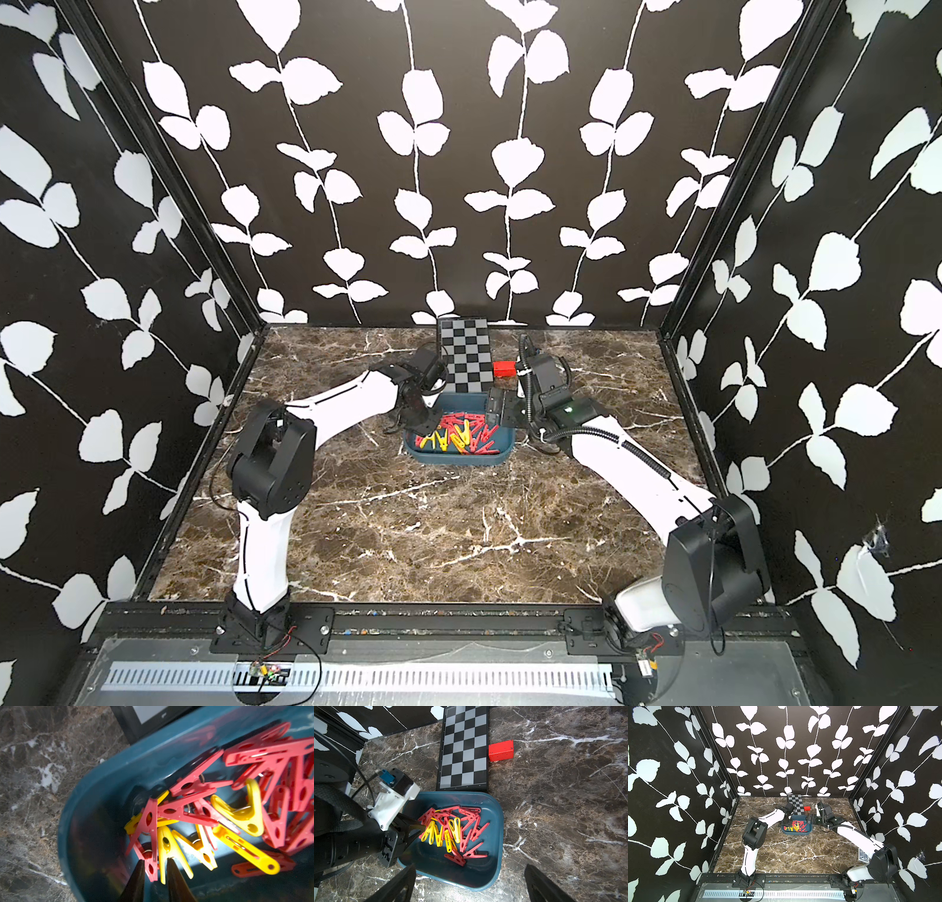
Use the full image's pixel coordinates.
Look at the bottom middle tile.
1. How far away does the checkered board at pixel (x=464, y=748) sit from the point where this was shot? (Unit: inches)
Roughly 11.9 in
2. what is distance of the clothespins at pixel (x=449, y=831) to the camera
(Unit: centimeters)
Roughly 28.2 cm
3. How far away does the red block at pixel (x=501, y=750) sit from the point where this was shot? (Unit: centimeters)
Roughly 26.6 cm
